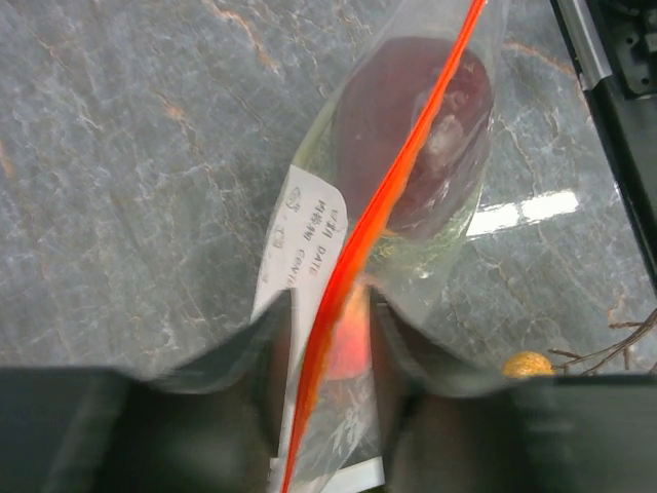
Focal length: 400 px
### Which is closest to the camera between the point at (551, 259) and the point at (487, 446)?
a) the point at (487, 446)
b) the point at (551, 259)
a)

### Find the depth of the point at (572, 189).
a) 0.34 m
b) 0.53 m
a)

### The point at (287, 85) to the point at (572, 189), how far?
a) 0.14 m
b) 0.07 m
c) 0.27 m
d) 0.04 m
c)

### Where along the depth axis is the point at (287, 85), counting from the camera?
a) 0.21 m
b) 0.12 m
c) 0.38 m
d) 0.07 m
c)

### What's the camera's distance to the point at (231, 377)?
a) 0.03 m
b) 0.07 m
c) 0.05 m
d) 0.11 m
b)

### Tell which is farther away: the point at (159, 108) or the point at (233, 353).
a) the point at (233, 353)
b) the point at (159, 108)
b)

